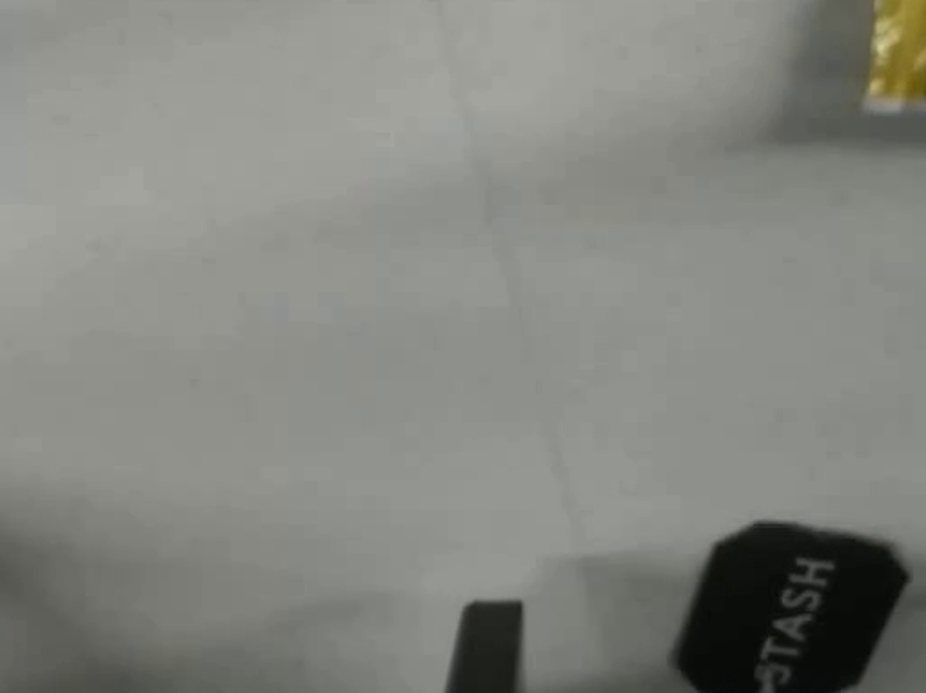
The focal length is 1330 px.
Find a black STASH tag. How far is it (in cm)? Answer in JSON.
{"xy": [790, 612], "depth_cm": 19.2}
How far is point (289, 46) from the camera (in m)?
0.138
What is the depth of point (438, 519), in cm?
17.9
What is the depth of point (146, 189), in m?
0.147
